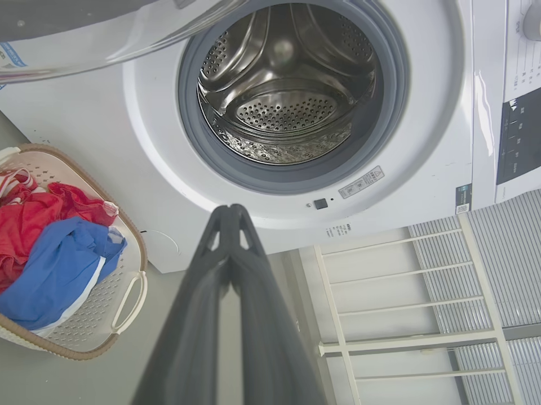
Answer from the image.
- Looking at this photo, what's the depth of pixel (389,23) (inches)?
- That's 14.1 in.
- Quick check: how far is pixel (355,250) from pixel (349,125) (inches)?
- The distance is about 66.3 in.
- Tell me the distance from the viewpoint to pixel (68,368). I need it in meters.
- Roughly 0.471 m from the viewpoint.
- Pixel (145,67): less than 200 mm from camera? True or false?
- false
